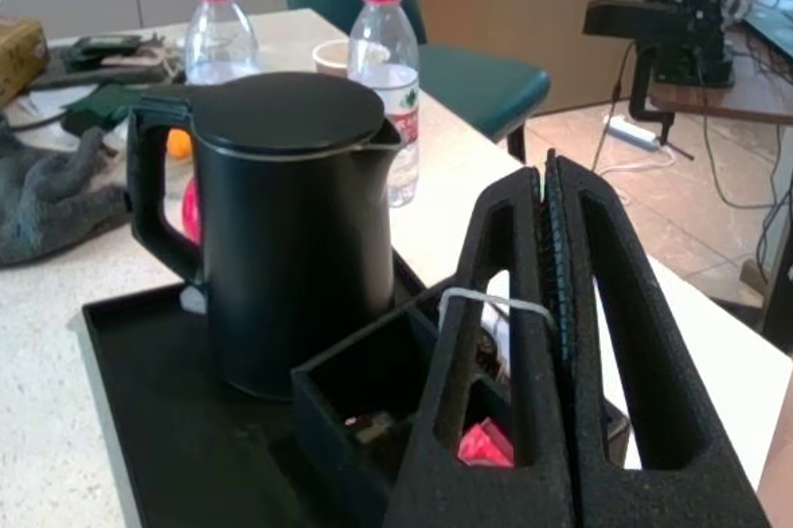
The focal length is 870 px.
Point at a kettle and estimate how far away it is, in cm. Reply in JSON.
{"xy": [288, 265], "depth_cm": 53.6}
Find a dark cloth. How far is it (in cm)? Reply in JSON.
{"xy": [14, 211], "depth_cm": 74.1}
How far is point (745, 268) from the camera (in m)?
2.053
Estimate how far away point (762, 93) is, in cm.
119.9
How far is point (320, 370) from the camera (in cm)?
52.3
